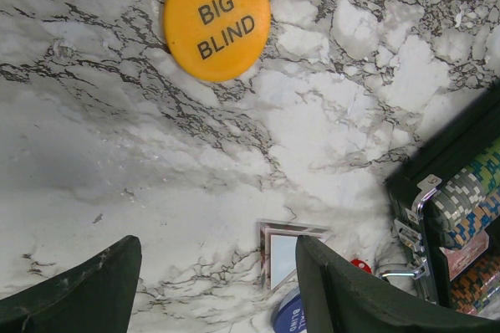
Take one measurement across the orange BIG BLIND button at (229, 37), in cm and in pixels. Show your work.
True span ~ 4.5 cm
Opposite edges: (165, 37), (267, 37)
Span in the image = 267 - 165 = 102 px
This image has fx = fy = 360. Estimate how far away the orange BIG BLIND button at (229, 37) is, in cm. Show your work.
Distance = focal length * true span / span in the image = 360 * 4.5 / 102 = 15.9 cm
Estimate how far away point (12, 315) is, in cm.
7.0
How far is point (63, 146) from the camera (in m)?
0.150
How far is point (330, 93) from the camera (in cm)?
20.4
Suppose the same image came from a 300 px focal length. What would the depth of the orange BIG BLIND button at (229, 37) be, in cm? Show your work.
Distance = focal length * true span / span in the image = 300 * 4.5 / 102 = 13.2 cm
